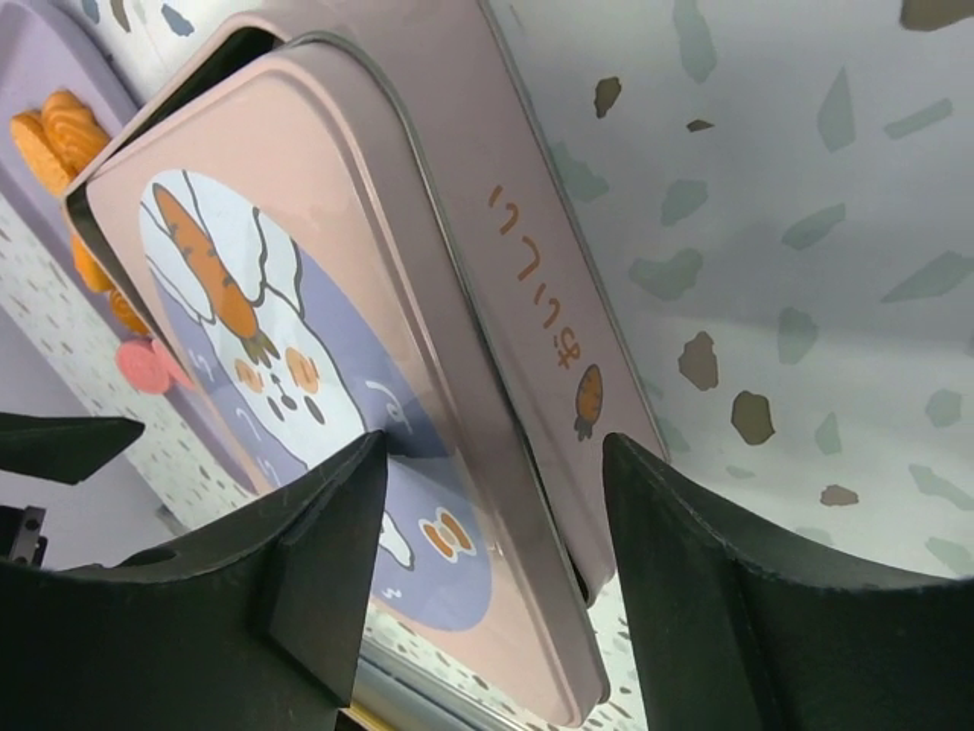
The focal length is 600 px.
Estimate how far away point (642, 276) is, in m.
0.167
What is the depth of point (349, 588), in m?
0.113
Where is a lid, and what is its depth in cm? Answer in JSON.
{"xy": [268, 221], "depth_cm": 13.3}
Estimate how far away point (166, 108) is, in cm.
15.2
